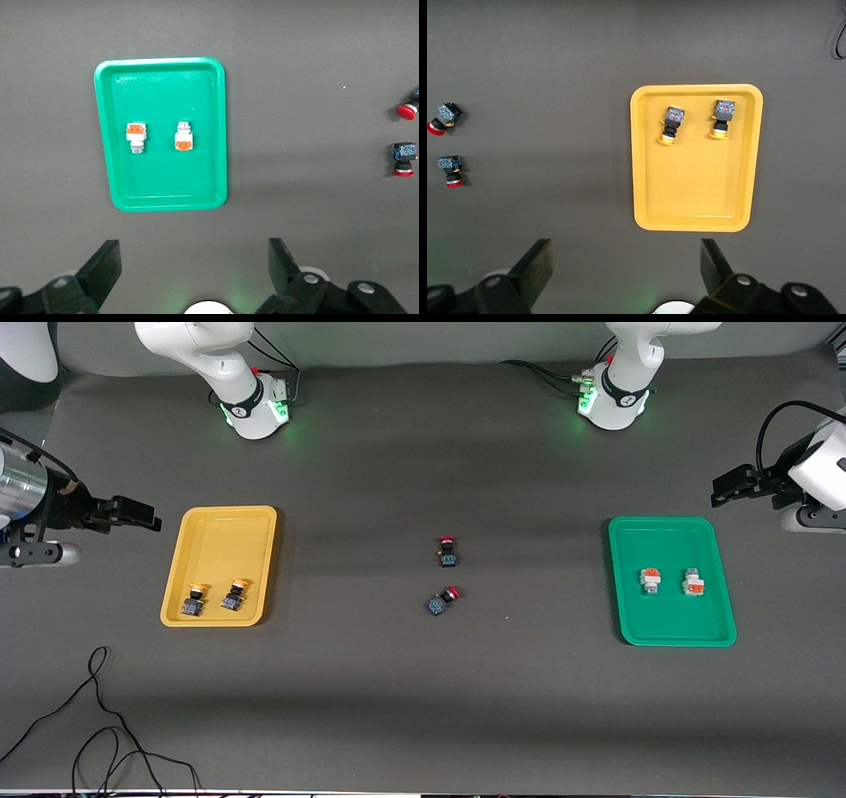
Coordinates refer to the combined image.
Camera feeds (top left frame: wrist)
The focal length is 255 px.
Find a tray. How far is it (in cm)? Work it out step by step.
Location: (163, 176)
Edge pixels: (158, 59), (164, 210)
Size in pixels = √((164 − 158)² + (210 − 59)²) = 151 px
Physical size ≈ 33.2 cm
Depth = focal length × physical size / size in pixels = 255 × 33.2 / 151 = 56.1 cm
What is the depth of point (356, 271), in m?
0.674
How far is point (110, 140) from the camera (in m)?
0.546
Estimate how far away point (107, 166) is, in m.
0.558
